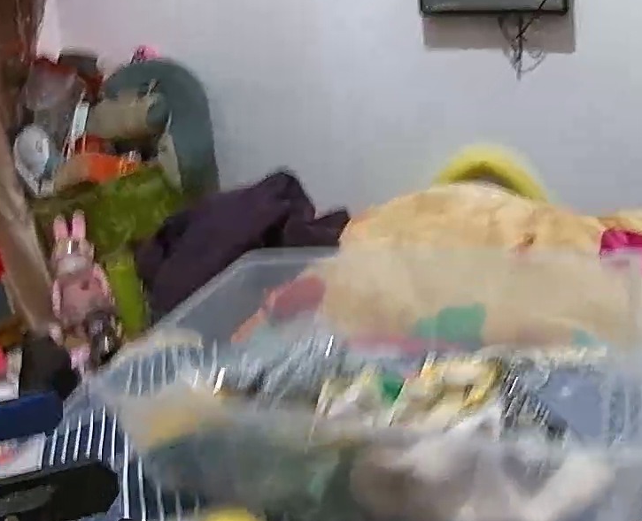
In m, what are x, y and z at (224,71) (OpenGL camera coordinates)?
(-0.334, 0.653, -1.776)

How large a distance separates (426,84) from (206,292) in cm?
134.4

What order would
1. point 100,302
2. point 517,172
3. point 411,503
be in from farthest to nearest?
point 517,172
point 100,302
point 411,503

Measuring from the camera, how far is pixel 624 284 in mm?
269

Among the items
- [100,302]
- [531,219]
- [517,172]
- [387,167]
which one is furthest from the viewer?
[387,167]

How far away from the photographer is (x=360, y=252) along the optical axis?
0.342m

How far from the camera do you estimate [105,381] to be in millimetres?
264

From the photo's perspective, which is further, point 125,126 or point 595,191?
point 125,126

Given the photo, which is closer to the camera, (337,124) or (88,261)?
(88,261)

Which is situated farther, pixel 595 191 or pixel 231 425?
pixel 595 191

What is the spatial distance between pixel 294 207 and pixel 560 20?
982mm

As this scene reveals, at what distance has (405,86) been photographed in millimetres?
1546

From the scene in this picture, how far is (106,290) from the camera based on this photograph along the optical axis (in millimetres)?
1113

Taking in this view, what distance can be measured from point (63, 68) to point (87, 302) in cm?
119.8

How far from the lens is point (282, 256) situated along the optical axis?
0.369m

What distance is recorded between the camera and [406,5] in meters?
1.454

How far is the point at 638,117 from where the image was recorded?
1277 millimetres

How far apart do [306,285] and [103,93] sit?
183.7 centimetres

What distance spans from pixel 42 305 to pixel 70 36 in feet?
3.677

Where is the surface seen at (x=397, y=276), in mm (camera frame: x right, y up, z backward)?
(47, -10, -337)

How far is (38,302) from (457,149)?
4.763 feet

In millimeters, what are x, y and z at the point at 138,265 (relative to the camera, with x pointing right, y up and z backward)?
(-349, 1, -1013)

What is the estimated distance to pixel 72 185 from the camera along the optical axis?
5.109 ft
